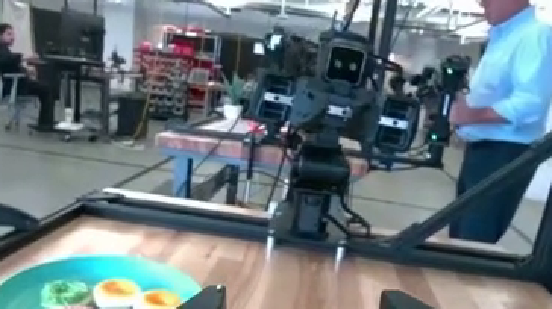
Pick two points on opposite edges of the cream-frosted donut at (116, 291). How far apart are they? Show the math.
Actual span ≈ 4.6 cm
Edge pixels: (93, 295), (138, 295)
Span in the image = 138 − 93 = 45 px
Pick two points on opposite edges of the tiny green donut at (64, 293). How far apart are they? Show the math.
Actual span ≈ 4.8 cm
Edge pixels: (41, 295), (91, 295)
Span in the image = 91 − 41 = 50 px
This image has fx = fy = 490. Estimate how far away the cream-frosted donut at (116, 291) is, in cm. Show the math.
Distance from the camera = focal length × actual span / span in the image = 490 × 4.6 / 45 = 50.1 cm
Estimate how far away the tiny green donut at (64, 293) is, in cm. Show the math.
Distance from the camera = focal length × actual span / span in the image = 490 × 4.8 / 50 = 47.0 cm
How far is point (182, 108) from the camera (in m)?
4.515
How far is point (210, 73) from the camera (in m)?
4.416
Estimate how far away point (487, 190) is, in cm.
73.2
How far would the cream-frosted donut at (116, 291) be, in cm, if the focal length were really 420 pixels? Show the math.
Distance from the camera = focal length × actual span / span in the image = 420 × 4.6 / 45 = 42.9 cm
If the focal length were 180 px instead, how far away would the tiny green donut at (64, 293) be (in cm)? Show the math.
Distance from the camera = focal length × actual span / span in the image = 180 × 4.8 / 50 = 17.3 cm
